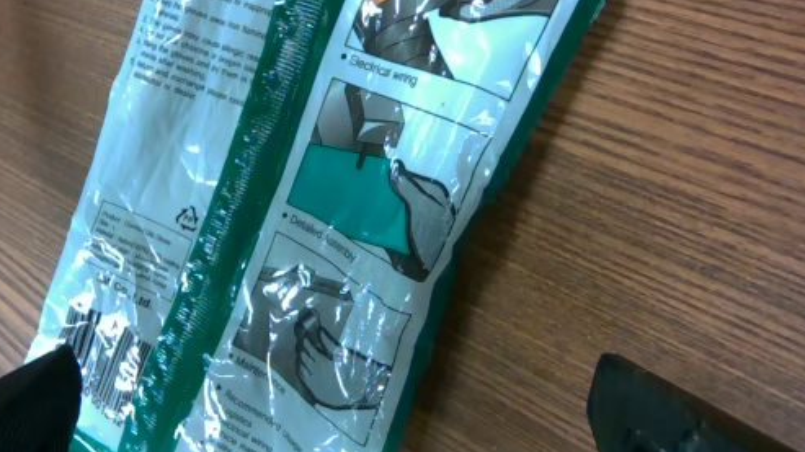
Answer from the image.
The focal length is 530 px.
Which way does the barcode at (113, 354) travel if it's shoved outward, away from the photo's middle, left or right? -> left
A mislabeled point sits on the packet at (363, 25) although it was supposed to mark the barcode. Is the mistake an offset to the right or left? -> right
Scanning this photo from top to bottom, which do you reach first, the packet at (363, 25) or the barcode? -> the packet
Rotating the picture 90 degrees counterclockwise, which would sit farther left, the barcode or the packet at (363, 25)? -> the packet
